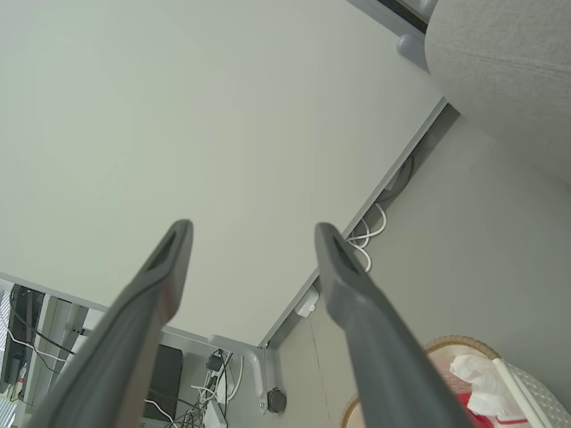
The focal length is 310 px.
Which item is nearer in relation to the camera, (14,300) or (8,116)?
(8,116)

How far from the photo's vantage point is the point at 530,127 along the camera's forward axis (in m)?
0.280

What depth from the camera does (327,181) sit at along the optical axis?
0.785 m

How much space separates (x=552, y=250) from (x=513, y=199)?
11.9 cm

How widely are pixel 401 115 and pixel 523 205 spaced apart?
30.8 centimetres

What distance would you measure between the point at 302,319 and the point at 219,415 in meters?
0.626

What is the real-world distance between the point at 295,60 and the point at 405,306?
57.0 cm

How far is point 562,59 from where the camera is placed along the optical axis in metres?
0.216

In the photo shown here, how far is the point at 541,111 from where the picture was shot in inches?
9.90

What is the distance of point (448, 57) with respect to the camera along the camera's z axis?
35.1 cm

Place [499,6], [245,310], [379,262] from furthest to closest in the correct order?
[245,310], [379,262], [499,6]

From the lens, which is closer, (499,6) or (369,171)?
(499,6)

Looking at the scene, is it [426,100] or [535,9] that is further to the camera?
[426,100]

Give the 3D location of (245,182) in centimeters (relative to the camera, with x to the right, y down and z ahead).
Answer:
(-9.8, -7.6, 75.4)

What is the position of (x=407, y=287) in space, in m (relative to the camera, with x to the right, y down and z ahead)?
(0.267, 0.162, 0.706)

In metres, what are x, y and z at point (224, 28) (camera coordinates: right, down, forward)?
(-0.119, -0.362, 0.591)

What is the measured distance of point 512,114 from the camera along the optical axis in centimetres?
29.2

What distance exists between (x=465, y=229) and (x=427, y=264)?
0.104m

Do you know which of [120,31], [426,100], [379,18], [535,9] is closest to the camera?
[535,9]

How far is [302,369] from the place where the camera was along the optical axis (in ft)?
3.009

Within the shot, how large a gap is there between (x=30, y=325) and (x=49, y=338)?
81 millimetres

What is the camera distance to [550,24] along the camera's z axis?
223 millimetres

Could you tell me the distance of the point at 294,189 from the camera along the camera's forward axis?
78.2 centimetres
